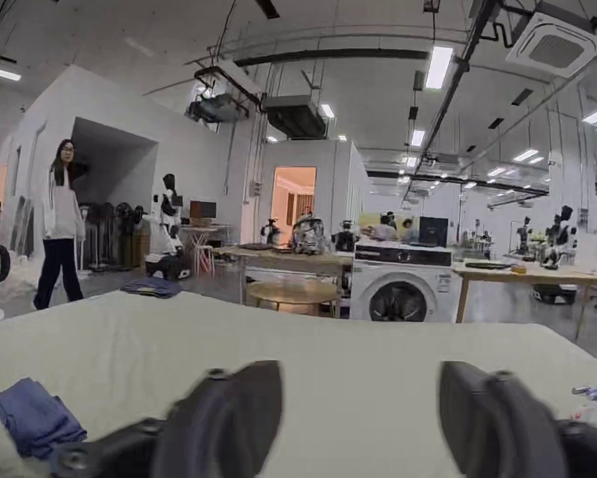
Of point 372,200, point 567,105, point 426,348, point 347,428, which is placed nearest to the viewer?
point 347,428

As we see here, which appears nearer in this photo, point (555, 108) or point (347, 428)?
point (347, 428)

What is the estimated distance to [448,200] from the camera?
7770mm

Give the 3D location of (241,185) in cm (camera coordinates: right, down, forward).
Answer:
(-142.0, -130.0, 648.1)

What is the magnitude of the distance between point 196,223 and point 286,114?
9.742 ft

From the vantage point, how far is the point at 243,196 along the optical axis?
647.5cm

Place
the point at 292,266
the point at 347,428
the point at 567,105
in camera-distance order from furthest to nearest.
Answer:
the point at 567,105, the point at 292,266, the point at 347,428

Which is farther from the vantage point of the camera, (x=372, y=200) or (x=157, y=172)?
(x=372, y=200)

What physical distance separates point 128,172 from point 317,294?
17.098 feet

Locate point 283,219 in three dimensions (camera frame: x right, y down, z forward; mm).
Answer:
(-412, -519, 7098)

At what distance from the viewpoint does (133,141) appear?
4561mm

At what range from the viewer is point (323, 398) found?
1.754ft

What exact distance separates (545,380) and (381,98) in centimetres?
894.5

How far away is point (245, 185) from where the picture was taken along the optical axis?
649.2cm

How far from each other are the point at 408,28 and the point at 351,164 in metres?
3.579

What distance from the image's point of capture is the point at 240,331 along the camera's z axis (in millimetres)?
911

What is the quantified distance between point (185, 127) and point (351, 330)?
589.0 centimetres

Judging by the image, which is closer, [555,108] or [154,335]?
[154,335]

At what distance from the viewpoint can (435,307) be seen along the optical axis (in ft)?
4.631

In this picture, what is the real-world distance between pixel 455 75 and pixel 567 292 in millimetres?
3960

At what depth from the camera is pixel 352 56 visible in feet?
11.999

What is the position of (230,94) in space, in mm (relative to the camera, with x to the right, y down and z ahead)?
(-1628, -3110, 5335)

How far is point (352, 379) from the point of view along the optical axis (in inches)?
24.05
